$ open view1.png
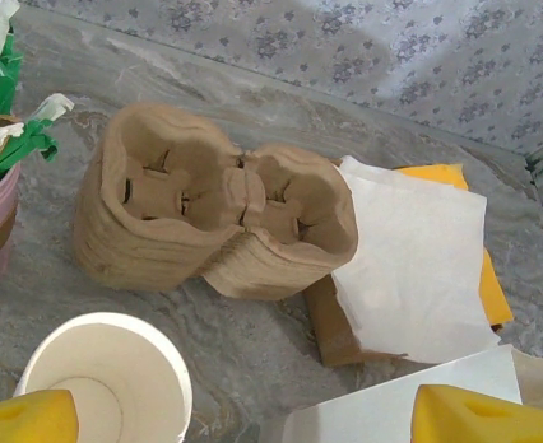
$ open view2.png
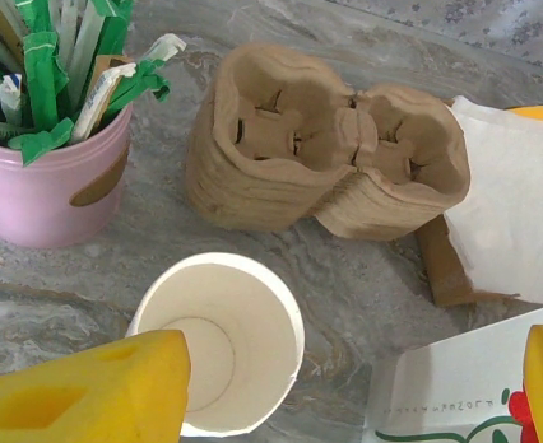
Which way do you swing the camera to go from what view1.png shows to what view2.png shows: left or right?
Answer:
Left.
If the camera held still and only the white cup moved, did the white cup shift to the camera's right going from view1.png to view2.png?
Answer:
Yes.
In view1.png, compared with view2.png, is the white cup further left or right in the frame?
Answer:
Left.
